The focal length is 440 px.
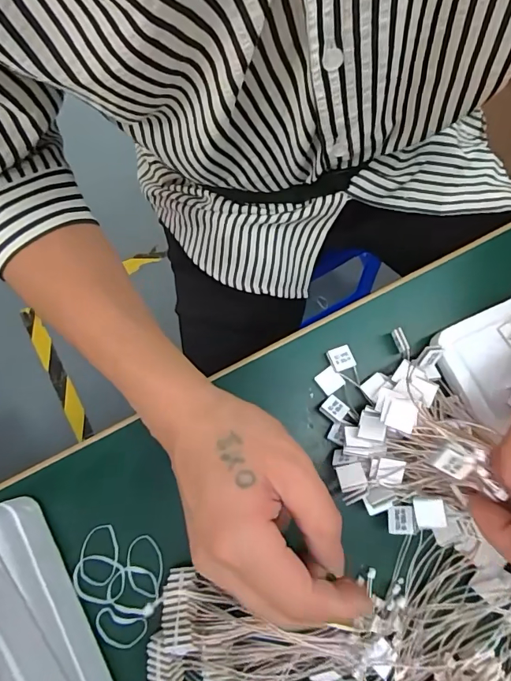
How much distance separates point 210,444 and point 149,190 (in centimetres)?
36.6

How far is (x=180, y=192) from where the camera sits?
476 millimetres

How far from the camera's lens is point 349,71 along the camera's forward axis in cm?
25.8

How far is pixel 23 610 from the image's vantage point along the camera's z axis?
0.222 meters

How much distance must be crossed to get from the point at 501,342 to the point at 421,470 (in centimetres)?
10.1

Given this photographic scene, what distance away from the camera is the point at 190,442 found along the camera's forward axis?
237 mm

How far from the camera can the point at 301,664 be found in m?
0.253

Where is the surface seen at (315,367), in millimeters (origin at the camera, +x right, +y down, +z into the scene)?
(41, 19, 303)

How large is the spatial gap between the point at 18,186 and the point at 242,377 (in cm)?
19.8

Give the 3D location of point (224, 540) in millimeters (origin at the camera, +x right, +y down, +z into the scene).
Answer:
(-14, 93, 205)

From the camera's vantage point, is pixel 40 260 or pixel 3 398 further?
pixel 3 398

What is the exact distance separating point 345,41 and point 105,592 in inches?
13.73

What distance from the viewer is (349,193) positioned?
449mm

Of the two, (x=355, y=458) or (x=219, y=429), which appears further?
(x=355, y=458)

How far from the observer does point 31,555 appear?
0.826 feet

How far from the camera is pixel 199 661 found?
9.87 inches

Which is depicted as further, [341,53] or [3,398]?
[3,398]

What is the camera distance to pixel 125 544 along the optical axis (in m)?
0.281

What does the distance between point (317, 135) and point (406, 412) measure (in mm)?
205

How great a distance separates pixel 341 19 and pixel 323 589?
282 millimetres

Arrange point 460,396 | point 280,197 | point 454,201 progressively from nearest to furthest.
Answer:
point 460,396, point 280,197, point 454,201

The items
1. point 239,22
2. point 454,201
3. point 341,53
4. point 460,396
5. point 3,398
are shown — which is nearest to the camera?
point 239,22

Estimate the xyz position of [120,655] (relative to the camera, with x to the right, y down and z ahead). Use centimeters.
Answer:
(-8.1, 19.0, 26.6)
